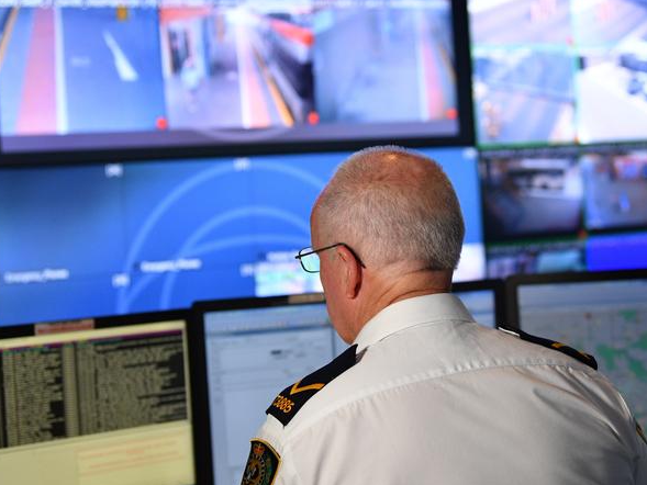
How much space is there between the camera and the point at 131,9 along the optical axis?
266cm

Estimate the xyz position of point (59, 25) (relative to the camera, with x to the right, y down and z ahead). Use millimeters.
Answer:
(-812, -668, 2599)

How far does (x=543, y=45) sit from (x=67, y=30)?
1.64 metres

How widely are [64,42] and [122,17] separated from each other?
0.65 feet

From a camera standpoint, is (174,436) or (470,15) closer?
(174,436)

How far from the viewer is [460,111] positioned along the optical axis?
9.65 feet

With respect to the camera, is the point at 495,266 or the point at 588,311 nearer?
the point at 588,311

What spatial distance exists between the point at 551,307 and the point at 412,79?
1.41 meters

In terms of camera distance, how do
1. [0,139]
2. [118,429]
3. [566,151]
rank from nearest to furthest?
[118,429] < [0,139] < [566,151]

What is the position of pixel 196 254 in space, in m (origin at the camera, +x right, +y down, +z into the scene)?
(-0.41, 0.04, 2.74)

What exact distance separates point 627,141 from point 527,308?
1.67 m

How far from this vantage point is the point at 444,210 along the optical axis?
1.10m

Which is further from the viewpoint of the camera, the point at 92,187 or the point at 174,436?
the point at 92,187

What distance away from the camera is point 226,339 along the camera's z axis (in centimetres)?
154

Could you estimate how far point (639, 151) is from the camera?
3126 millimetres

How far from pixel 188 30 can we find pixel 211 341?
1481 millimetres

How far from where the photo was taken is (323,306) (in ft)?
5.22

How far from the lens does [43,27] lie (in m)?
2.59

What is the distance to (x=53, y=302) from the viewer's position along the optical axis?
103 inches

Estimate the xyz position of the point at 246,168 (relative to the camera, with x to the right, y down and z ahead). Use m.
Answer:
(-0.25, -0.25, 2.79)

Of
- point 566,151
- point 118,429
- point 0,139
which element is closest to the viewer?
point 118,429

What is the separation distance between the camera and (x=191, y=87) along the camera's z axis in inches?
107

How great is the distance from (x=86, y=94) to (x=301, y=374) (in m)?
1.46
